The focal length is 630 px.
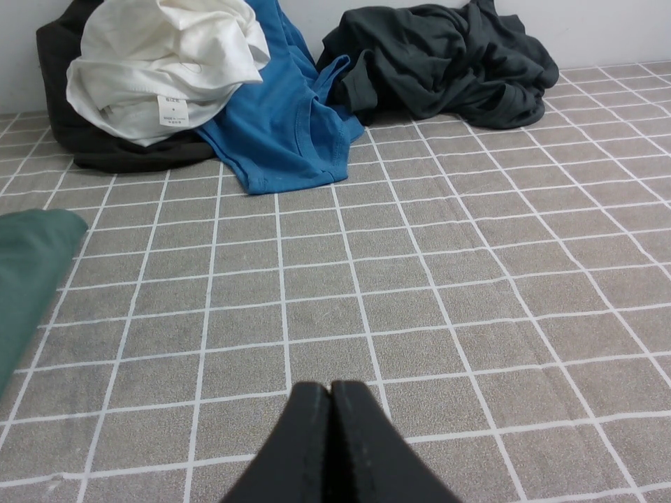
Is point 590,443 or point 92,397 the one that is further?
point 92,397

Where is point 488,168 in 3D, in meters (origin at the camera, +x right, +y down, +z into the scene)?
(0.131, -0.071, 0.549)

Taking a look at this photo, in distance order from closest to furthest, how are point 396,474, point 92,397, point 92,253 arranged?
point 396,474 → point 92,397 → point 92,253

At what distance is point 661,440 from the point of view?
0.992 ft

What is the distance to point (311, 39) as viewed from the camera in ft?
2.309

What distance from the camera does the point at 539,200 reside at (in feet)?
1.633

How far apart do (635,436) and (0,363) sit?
322 mm

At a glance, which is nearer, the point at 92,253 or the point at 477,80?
the point at 92,253

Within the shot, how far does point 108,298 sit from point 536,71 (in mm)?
452

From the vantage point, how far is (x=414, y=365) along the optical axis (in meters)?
0.349

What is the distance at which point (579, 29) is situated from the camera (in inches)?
28.75

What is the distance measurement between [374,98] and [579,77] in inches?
10.79

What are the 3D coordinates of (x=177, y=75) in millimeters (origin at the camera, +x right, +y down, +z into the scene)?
(-138, -154, 556)

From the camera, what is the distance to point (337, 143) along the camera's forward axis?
562mm

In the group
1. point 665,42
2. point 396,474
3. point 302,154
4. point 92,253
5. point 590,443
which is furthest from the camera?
point 665,42

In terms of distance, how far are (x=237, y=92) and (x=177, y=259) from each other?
7.83 inches

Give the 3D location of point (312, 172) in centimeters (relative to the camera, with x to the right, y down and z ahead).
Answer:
(-2.0, -6.8, 54.3)

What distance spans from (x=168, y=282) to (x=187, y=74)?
0.221 meters

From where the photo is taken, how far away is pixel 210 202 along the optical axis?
1.717 ft

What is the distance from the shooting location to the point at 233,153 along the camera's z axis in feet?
1.910

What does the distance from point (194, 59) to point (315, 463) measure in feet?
1.741

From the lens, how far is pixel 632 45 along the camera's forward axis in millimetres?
747

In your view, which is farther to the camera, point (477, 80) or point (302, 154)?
point (477, 80)
